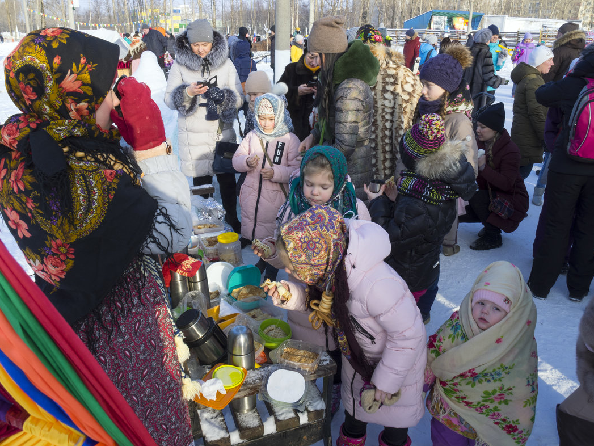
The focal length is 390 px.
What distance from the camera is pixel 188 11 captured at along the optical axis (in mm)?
77830

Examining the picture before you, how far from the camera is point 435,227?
8.53 ft

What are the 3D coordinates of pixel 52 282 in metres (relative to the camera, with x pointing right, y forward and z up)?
(-0.79, 1.26, -0.19)

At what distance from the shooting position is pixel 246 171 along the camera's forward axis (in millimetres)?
3678

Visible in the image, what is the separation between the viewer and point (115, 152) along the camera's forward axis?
51.9 inches

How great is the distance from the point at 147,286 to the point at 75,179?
460 mm

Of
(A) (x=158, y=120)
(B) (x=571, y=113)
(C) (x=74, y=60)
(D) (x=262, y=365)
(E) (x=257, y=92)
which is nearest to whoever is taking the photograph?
(C) (x=74, y=60)

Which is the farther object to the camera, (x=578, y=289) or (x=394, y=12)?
(x=394, y=12)

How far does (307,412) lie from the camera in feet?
6.59

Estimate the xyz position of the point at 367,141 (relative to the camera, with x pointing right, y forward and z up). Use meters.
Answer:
(0.62, 3.42, 0.71)

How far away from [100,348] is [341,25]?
3.16m

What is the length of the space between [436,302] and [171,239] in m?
2.89

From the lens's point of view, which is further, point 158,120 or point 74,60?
point 158,120

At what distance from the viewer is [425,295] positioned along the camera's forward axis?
3.16 metres

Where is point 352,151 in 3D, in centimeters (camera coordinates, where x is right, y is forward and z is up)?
(46, 322, 59)

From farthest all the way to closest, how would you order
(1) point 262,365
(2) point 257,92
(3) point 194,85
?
(2) point 257,92 → (3) point 194,85 → (1) point 262,365

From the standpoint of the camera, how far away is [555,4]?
61.8 metres

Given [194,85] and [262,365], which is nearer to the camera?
[262,365]

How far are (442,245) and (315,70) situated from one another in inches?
106

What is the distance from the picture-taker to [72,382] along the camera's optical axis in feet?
3.24

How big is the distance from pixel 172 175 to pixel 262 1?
223 feet

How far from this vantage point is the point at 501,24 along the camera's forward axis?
1715 inches

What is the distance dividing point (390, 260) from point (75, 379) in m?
2.17
